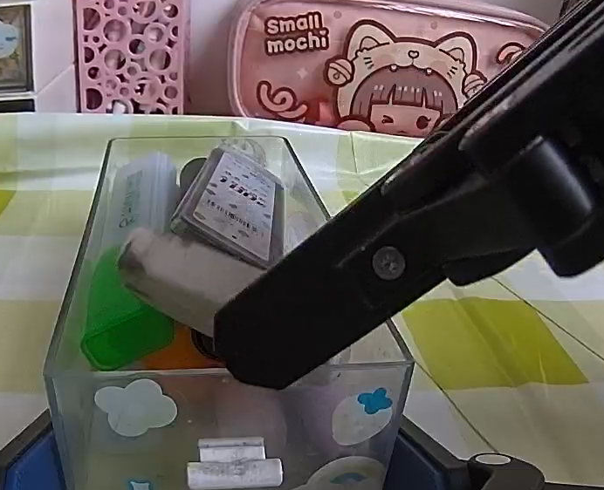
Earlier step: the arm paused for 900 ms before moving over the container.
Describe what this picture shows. A black gripper part reaches over a clear container of small items on a checked tablecloth, with a pink pouch and a pink holder with round holes behind it.
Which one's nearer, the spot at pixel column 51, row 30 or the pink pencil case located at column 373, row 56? the spot at pixel column 51, row 30
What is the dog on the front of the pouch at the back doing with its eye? It's a girl in a cat hood, winking.
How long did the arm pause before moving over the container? The arm paused for 900 ms.
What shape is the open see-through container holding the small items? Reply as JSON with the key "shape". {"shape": "rectangular"}
